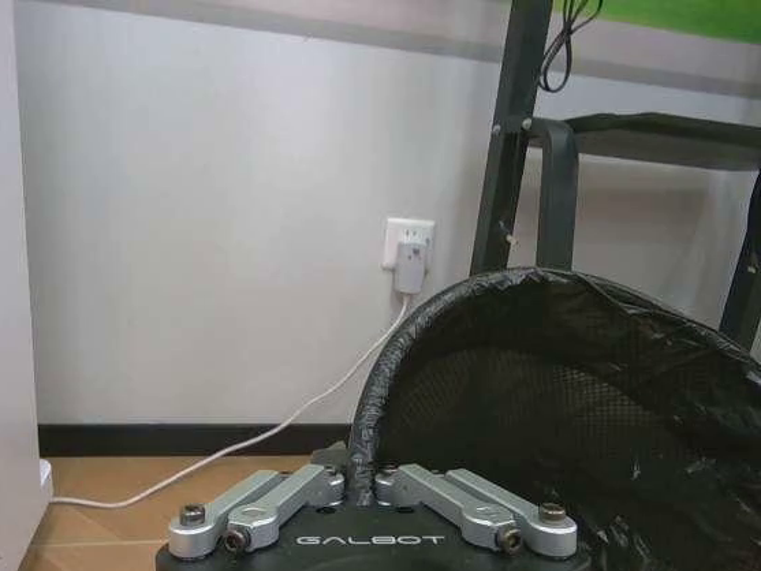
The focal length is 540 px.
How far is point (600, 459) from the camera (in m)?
0.261
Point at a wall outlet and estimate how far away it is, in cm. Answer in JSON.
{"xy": [398, 228], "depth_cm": 89.9}
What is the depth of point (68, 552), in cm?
68.7
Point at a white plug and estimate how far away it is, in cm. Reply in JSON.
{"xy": [410, 267], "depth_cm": 89.0}
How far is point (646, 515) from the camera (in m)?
0.249
